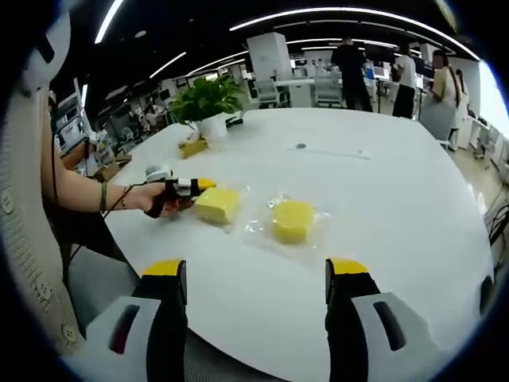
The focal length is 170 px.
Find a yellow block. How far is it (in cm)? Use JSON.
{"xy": [292, 223], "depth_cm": 28.8}
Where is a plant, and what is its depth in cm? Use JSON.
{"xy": [209, 99], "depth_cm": 66.0}
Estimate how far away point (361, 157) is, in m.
0.45
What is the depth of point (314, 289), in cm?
21.6
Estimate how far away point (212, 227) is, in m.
0.37
